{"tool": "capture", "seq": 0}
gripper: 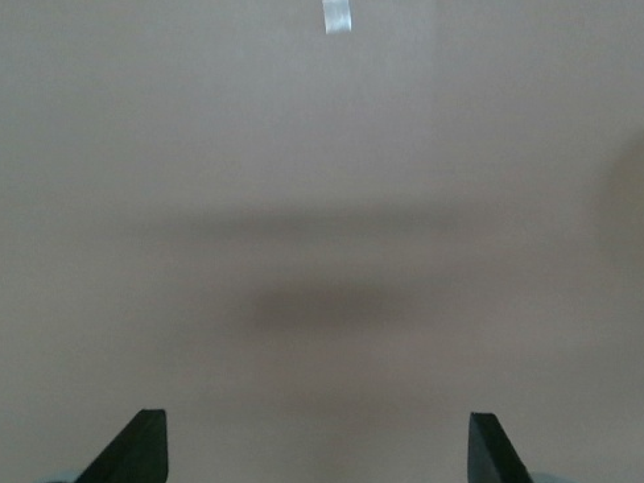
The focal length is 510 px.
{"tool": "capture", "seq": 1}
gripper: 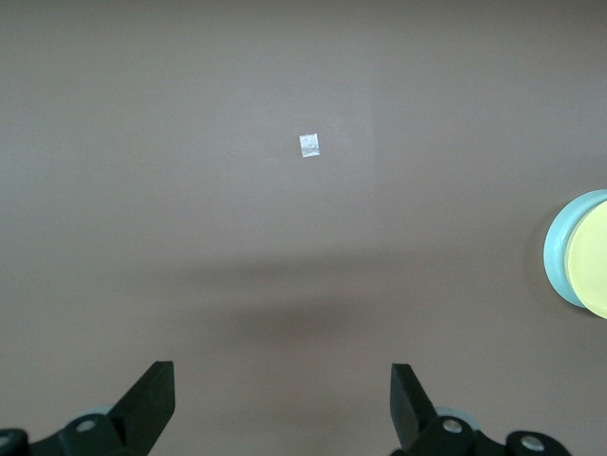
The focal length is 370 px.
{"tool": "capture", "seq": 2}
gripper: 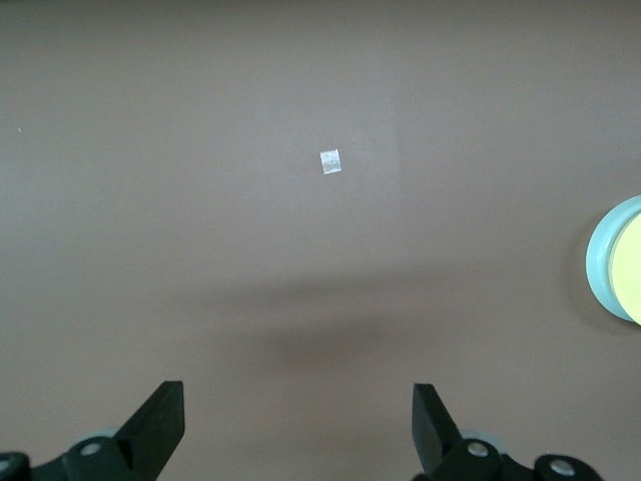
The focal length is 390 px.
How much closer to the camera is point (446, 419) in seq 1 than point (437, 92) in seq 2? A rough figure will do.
16 inches
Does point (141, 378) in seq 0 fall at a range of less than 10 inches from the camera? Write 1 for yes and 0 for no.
0
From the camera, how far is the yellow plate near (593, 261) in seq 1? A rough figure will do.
about 20 inches
